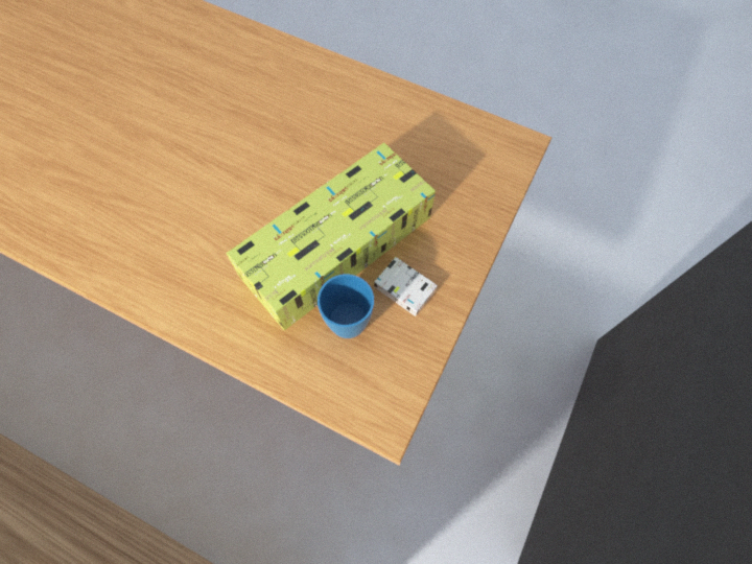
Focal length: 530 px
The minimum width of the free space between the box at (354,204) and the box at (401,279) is 19 mm.
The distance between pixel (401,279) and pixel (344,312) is 86 mm.
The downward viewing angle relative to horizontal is 66 degrees.
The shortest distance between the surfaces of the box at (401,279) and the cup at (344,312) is 31 mm.
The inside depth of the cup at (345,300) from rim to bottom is 66 mm.
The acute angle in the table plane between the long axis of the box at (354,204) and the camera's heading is 48 degrees.
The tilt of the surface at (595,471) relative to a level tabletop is 90 degrees.
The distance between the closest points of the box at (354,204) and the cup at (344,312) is 10 mm.
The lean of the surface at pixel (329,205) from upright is 90 degrees.
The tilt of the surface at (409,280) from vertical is 90 degrees.
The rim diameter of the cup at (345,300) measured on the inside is 61 mm.
